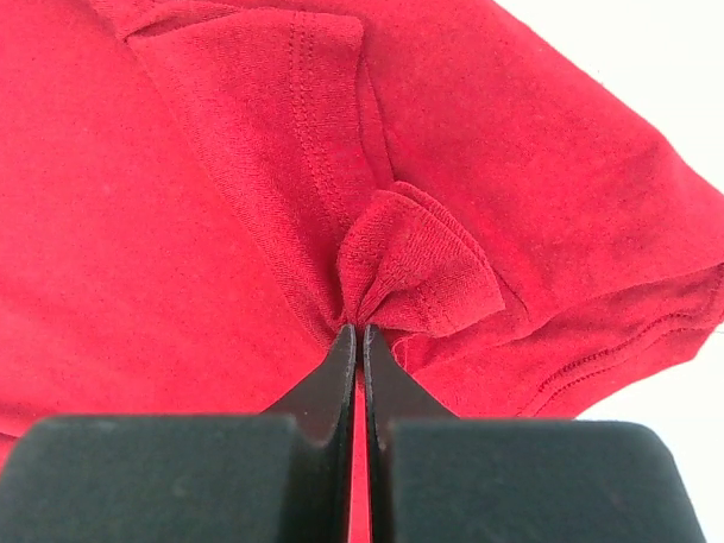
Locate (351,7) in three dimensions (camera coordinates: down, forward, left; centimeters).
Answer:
(-10.3, 18.3, 0.4)

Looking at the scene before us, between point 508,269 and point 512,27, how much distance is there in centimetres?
9.7

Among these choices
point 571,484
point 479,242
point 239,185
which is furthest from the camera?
point 479,242

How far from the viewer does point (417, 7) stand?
18.0 cm

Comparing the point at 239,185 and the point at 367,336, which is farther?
the point at 239,185

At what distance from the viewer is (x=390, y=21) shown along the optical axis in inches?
7.20

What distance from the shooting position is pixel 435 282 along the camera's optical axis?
15.0 centimetres

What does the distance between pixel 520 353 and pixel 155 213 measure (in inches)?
7.30

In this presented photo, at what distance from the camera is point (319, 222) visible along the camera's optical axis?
0.180m

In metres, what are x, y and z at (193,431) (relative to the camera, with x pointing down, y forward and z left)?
(0.012, 0.034, 0.012)

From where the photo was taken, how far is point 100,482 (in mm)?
31

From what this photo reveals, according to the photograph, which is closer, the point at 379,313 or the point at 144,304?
the point at 379,313

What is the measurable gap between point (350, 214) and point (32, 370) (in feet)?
0.669

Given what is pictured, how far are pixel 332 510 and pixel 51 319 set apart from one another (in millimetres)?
242

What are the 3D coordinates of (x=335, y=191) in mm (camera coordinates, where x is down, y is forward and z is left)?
(-31, 184, 10)

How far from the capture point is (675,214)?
0.184 meters

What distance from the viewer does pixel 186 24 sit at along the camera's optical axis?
0.181m

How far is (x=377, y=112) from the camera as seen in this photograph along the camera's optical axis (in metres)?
0.192

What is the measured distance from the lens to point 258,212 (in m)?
0.176

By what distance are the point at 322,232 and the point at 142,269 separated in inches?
4.18

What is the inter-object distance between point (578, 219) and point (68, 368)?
268 mm

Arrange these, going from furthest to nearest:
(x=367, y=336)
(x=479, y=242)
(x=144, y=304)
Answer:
1. (x=144, y=304)
2. (x=479, y=242)
3. (x=367, y=336)

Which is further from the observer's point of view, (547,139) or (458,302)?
(547,139)
